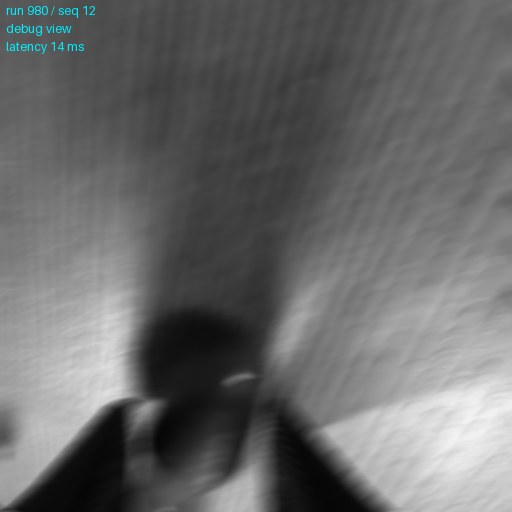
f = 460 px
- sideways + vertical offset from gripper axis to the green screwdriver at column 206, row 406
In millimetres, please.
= right: 2 / up: 10
